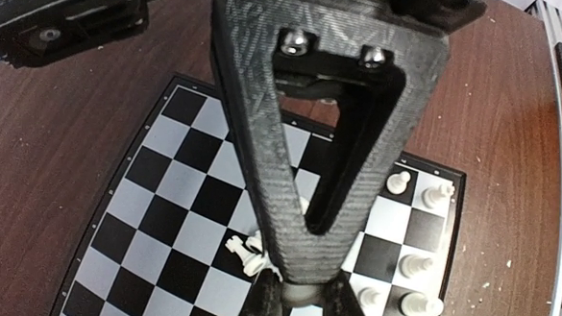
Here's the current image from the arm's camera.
In the wrist view, how should the gripper be shifted to sit in line with the white pawn seen at (417,305) (centimeters)?
right by 8.1, then down by 11.2
Which direction and how far sideways to align the fingertips with the black-and-grey chequered board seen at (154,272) (centimeters)?
left by 10.7
If the hand keeps moving straight where it points, how far until the fingertips are level with the black-and-grey chequered board (centimeters)? Leave out the unit.
7.1
What is the depth value of the white pawn seen at (417,305) (centimeters)? Leave out the unit.
18.9
